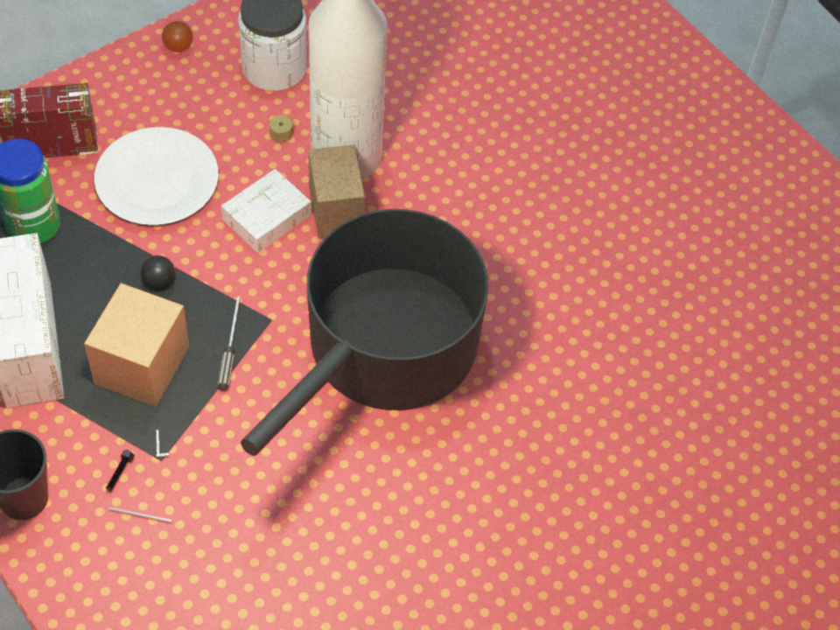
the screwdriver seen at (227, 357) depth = 1.8 metres
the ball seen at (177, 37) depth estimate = 2.0 metres
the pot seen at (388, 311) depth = 1.9 metres
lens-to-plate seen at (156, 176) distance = 1.9 metres
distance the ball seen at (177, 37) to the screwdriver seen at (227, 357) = 0.5 metres
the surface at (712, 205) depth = 2.0 metres
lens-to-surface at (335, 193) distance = 1.9 metres
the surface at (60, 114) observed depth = 1.9 metres
